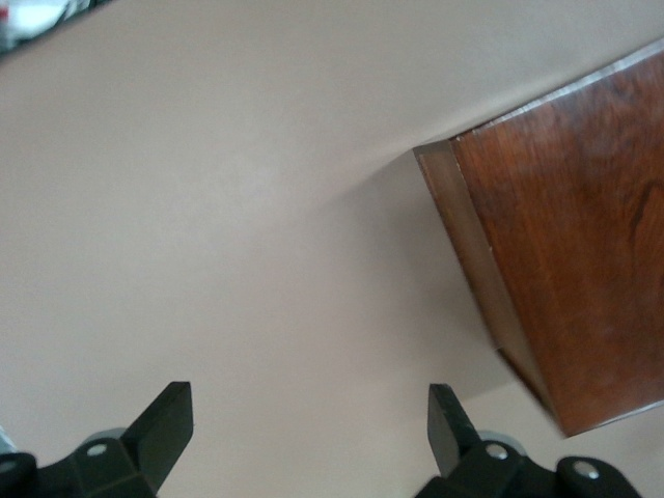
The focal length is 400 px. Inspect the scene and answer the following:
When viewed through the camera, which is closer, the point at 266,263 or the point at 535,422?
the point at 266,263

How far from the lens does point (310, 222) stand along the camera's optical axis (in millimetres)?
605

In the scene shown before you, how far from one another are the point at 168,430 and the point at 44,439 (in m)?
0.78

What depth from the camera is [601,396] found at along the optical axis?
0.42 meters

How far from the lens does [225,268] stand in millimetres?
624

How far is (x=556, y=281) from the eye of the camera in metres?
0.40

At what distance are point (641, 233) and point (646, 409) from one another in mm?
191

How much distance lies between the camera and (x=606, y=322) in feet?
1.32

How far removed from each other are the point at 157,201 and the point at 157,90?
0.16 m

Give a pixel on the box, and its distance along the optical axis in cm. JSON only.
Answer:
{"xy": [580, 250], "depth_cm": 38.8}

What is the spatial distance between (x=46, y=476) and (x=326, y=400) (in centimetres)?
59.8

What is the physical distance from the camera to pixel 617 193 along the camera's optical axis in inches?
14.76

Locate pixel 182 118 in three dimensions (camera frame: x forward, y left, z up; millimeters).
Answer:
(578, 221, 195)

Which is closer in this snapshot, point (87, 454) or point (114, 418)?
point (87, 454)

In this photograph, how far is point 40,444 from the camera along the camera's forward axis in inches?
27.58

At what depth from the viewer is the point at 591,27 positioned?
1.762ft

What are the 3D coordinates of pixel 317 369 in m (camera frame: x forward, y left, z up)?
(0.655, 0.028, -0.190)

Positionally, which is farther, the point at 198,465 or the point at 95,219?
the point at 198,465
